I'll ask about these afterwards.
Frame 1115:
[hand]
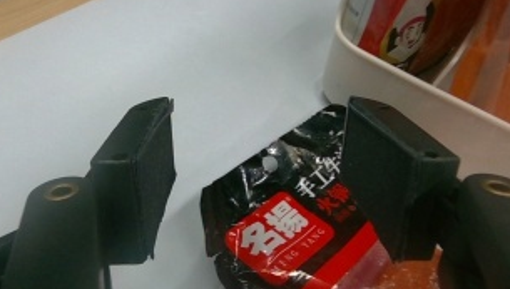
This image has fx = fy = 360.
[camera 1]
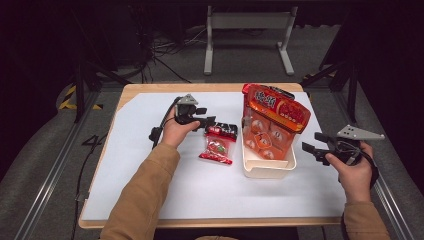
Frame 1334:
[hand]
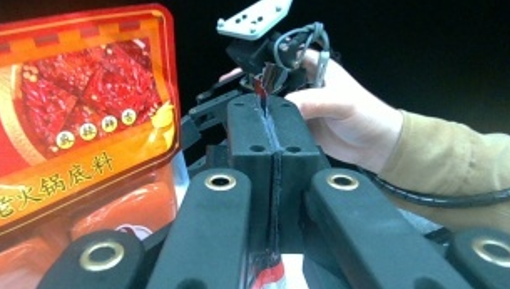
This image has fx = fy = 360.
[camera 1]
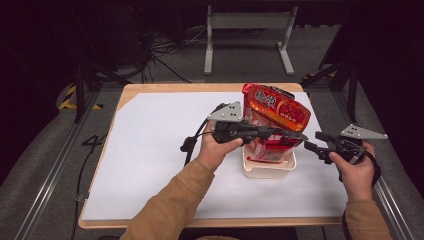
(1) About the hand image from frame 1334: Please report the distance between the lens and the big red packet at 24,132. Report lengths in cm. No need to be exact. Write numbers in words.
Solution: sixteen centimetres
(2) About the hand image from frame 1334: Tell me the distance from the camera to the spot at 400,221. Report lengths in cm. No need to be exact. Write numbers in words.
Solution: seven centimetres
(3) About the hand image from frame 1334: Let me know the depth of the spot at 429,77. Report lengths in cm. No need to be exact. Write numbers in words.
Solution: one hundred ten centimetres
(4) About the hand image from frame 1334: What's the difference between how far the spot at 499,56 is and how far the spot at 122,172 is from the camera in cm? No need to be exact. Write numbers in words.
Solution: eighty-nine centimetres
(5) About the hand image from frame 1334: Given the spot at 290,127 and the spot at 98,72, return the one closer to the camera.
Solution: the spot at 290,127
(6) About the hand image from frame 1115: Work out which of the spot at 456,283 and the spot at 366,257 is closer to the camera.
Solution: the spot at 456,283
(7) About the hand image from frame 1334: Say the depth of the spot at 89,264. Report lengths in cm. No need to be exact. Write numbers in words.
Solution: six centimetres
